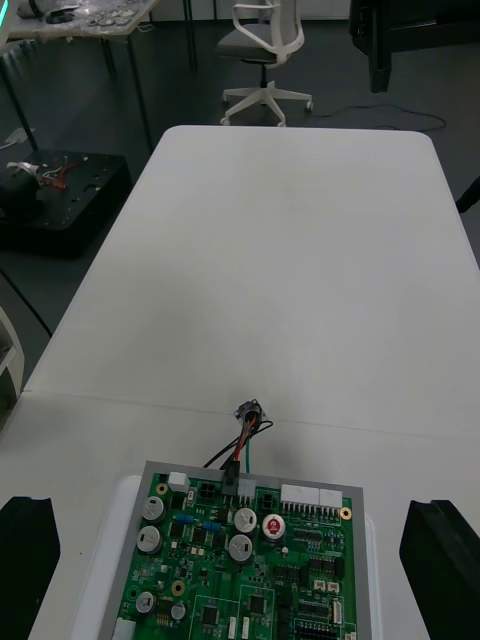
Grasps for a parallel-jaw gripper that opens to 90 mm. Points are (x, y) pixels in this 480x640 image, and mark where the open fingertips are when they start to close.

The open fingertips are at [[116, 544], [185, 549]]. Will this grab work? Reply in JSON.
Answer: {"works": true}

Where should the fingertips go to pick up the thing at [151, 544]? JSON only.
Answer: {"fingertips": [[113, 542], [190, 536]]}

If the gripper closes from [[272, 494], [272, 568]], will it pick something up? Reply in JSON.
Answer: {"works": true}

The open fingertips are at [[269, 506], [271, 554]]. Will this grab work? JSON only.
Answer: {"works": true}

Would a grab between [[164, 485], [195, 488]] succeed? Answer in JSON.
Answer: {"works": true}

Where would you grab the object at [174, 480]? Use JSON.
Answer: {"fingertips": [[178, 505], [182, 464]]}

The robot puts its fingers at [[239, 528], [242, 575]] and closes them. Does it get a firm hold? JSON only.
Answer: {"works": false, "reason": "finger_hits_object"}

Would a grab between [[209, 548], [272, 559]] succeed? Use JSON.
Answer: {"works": true}

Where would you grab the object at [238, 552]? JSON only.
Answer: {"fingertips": [[238, 594], [250, 488]]}

